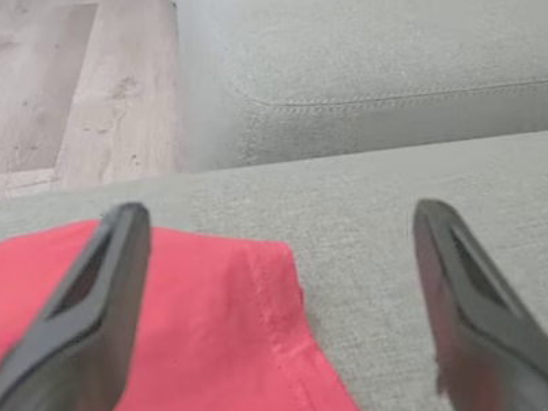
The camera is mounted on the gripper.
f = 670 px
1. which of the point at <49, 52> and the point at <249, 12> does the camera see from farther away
point at <49, 52>
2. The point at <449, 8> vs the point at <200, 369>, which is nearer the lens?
point at <200, 369>
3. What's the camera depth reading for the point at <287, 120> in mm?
570
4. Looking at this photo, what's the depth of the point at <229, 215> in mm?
337
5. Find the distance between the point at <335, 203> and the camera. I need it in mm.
339
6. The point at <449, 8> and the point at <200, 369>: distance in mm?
565
